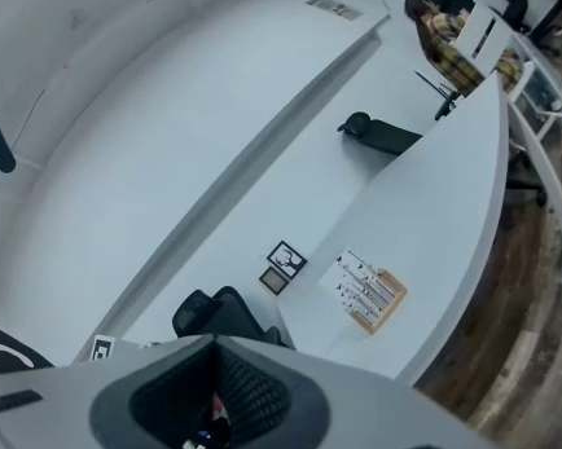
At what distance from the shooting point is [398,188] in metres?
0.753

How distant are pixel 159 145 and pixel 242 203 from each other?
2.225ft

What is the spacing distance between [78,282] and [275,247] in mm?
1416

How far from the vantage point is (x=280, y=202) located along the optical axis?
1.228 metres

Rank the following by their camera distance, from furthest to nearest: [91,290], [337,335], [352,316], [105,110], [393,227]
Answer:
[105,110]
[91,290]
[393,227]
[337,335]
[352,316]

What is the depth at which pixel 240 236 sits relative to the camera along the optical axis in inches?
46.00

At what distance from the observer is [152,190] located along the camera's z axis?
102.5 centimetres

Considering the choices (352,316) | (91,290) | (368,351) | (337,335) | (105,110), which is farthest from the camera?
(105,110)

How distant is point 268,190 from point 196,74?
41.63 inches

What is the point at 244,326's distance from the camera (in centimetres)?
92.5

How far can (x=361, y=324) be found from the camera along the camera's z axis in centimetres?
32.1

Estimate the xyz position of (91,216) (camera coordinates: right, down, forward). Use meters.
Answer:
(-1.280, -0.089, 0.945)

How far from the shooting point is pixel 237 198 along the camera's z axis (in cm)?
120.7

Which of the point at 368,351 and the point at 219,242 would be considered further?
the point at 219,242

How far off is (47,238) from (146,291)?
3.468ft

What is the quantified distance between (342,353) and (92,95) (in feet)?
7.551

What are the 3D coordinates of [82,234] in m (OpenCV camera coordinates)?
(-1.362, 0.040, 0.915)

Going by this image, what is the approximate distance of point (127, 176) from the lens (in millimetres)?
1021

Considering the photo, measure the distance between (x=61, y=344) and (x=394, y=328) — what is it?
2076 millimetres

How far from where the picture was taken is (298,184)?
1.259 metres

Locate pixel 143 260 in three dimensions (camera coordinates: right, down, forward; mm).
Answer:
(-804, 208, 949)

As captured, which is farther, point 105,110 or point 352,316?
point 105,110
